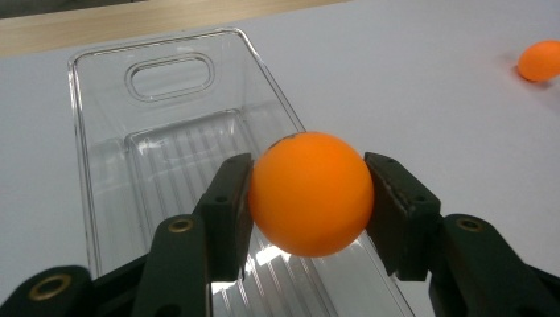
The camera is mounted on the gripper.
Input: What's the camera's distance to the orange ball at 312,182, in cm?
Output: 6.6 cm
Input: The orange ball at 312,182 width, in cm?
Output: 3.4 cm
